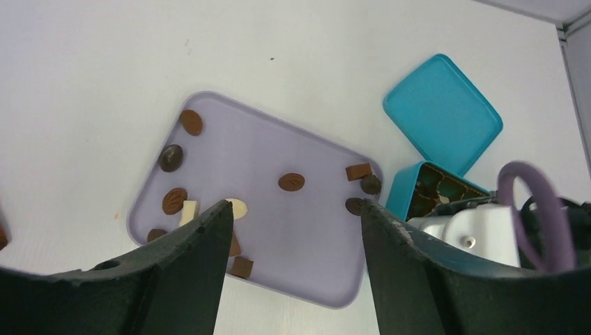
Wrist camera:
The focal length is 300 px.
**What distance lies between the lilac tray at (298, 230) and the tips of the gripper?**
26.9 centimetres

